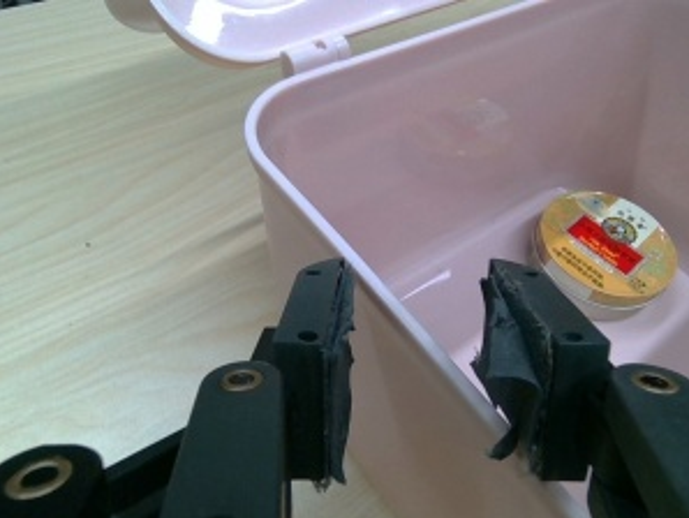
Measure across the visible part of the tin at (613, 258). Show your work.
True size ≈ 6.9 cm
Edge pixels: (555, 201), (654, 299)
Size in the image = √((654 − 555)² + (299 − 201)²) = 139 px
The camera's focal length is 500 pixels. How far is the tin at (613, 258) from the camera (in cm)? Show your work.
Distance = focal length × true size / size in the image = 500 × 6.9 / 139 = 24.8 cm
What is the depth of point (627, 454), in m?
0.06
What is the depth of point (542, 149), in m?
0.27
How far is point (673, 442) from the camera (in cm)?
5.8
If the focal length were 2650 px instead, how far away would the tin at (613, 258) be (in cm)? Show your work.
Distance = focal length × true size / size in the image = 2650 × 6.9 / 139 = 131.5 cm
